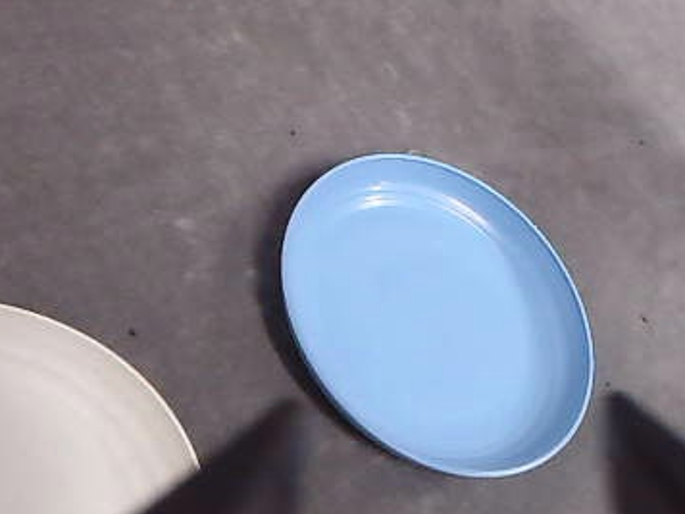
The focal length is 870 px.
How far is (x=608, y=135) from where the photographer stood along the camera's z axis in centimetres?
68.4

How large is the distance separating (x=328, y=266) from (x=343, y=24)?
20.9 centimetres

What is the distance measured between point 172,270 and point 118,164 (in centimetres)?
6.5

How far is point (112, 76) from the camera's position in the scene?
0.49 m

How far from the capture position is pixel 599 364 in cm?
54.6

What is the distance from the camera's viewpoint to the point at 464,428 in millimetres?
466

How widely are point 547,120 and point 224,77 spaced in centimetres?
26.1

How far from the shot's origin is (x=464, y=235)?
54.3 centimetres

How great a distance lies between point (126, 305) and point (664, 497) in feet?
1.19

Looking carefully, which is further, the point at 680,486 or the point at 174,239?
the point at 174,239

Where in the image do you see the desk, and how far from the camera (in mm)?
[118,0], 524 mm

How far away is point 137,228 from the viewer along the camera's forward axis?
451mm

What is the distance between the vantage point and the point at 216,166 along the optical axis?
1.613 feet

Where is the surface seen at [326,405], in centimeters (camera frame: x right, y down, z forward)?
(-0.8, 7.4, 44.4)

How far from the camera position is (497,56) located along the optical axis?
0.67 meters

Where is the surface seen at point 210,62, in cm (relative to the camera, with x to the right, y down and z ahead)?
(-7.8, -11.6, 53.1)

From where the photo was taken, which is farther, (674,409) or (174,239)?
(674,409)

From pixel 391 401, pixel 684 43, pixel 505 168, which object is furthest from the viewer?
pixel 684 43
